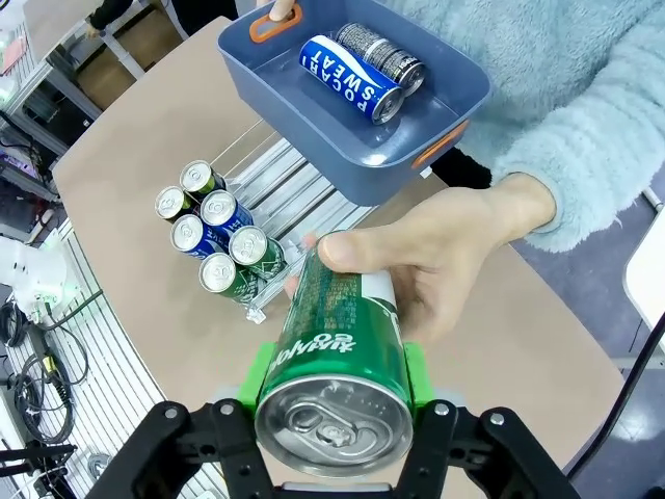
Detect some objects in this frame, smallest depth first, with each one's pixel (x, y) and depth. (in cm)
- blue soda can: [369, 89]; 37.2 cm
- blue plastic bin: [281, 74]; 44.5 cm
- blue soda can: [189, 235]; 48.2 cm
- blue soda can: [219, 210]; 48.4 cm
- metal slatted rack: [287, 197]; 62.2 cm
- metal slatted rack: [117, 391]; 73.0 cm

